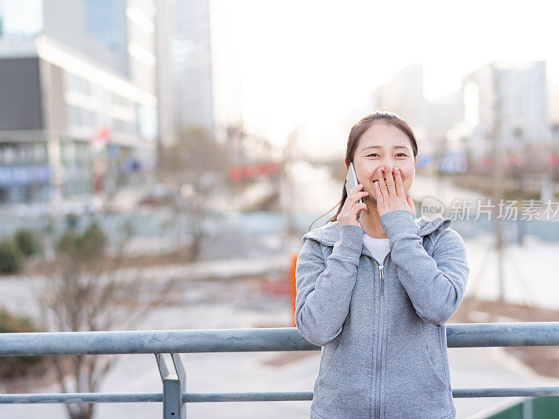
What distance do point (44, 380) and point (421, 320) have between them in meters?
10.6

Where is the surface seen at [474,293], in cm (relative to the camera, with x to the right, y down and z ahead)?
(459, 197, 1432)

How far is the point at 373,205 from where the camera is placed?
1.82 m

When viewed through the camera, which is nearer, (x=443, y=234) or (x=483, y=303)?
(x=443, y=234)

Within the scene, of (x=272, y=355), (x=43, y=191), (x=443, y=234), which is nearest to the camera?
(x=443, y=234)

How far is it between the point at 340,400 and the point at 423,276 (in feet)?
1.39

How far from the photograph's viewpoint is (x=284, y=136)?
3391 centimetres

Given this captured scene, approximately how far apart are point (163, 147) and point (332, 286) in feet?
192

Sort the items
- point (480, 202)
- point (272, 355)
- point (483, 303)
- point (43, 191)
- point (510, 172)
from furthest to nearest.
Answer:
point (43, 191), point (510, 172), point (483, 303), point (272, 355), point (480, 202)

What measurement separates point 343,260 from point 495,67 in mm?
14532

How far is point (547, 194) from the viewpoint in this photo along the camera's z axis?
581 inches

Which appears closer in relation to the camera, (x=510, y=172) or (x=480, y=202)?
(x=480, y=202)

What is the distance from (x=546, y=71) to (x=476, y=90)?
231cm

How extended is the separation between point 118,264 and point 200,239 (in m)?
15.6

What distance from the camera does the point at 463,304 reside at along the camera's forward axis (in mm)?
14418

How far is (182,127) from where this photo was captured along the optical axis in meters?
56.0

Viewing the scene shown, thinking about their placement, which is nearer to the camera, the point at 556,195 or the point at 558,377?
the point at 558,377

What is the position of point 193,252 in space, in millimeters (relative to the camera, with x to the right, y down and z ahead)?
(-3554, 1769, 25166)

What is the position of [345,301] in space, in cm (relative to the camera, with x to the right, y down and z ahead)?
(18, 25, 166)

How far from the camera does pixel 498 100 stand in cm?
1464

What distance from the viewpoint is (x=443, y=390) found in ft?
5.58

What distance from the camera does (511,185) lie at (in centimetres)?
2135

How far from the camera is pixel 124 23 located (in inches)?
2987
